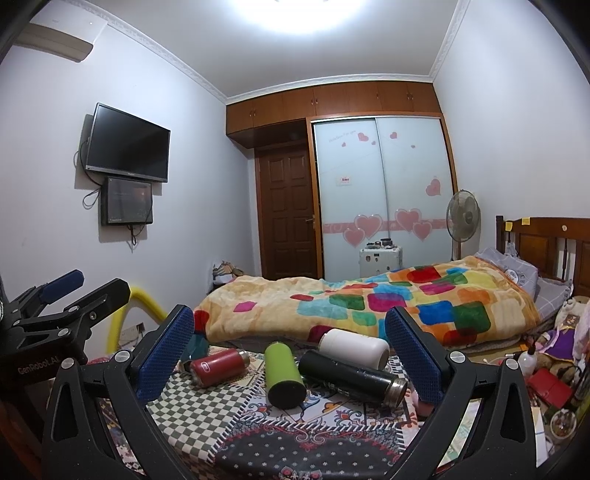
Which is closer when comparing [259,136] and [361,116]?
[361,116]

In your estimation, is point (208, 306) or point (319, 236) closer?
point (208, 306)

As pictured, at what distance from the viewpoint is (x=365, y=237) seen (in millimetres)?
2233

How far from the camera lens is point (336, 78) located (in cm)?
206.3

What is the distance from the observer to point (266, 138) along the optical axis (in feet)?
9.11

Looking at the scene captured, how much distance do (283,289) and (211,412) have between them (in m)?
0.82

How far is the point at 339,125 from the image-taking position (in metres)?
2.19

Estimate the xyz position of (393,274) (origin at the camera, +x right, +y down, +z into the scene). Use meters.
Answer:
(0.586, 0.168, 1.175)

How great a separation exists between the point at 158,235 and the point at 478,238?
268.4cm

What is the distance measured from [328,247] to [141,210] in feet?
5.86

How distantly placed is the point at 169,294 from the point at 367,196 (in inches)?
80.19

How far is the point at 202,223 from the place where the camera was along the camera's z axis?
6.838 ft

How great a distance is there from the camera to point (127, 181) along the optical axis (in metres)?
1.15

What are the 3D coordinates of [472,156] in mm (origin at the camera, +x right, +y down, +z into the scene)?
(1649, -793, 1421)

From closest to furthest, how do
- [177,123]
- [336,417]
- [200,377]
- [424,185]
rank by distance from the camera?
1. [336,417]
2. [200,377]
3. [177,123]
4. [424,185]

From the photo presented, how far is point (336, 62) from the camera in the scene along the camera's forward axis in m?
1.78

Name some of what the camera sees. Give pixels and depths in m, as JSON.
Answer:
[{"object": "red bottle", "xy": [219, 366], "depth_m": 0.400}, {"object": "black flask", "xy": [350, 376], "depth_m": 0.328}, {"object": "green bottle", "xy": [283, 375], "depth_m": 0.339}, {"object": "white cup", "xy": [353, 348], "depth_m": 0.395}]

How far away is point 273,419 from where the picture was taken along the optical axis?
11.49 inches
